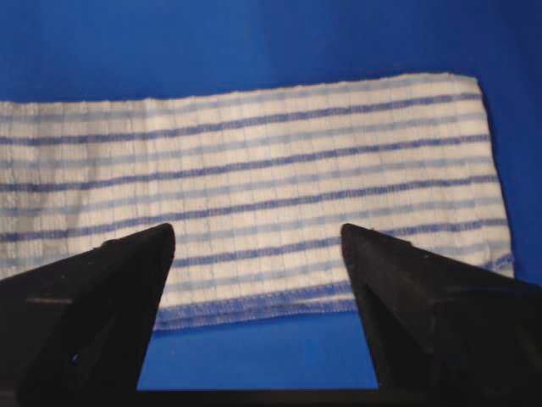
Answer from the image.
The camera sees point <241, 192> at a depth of 0.318 m.
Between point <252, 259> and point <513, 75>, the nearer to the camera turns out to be point <252, 259>.
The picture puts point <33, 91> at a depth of 0.329 m.
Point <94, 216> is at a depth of 0.298 m.
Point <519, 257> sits 0.321 m from the camera.
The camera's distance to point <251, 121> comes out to 0.331 m.
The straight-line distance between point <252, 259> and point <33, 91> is 0.166 m.
